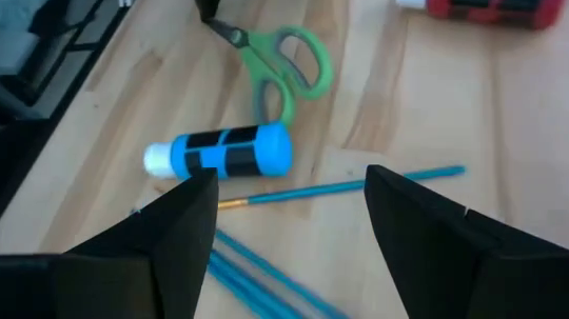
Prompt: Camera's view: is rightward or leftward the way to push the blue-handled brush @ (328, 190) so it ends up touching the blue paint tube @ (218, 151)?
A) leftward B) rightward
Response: A) leftward

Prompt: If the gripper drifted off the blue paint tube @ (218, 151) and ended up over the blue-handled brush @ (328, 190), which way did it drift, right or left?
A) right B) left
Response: A) right

